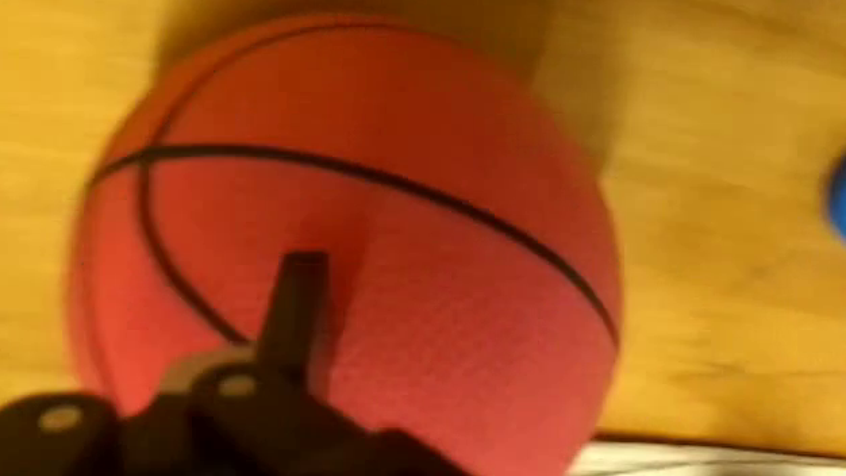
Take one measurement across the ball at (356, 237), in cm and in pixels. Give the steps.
True size ≈ 10.6 cm
Edges: (92, 179), (620, 296)
Size in pixels = √((620 − 92)² + (296 − 179)²) = 541 px
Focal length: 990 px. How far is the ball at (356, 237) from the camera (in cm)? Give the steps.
Depth = focal length × true size / size in pixels = 990 × 10.6 / 541 = 19.4 cm
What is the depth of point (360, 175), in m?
0.176
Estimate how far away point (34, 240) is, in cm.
29.6
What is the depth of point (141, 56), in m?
0.259
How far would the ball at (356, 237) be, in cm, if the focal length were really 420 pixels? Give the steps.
Depth = focal length × true size / size in pixels = 420 × 10.6 / 541 = 8.2 cm
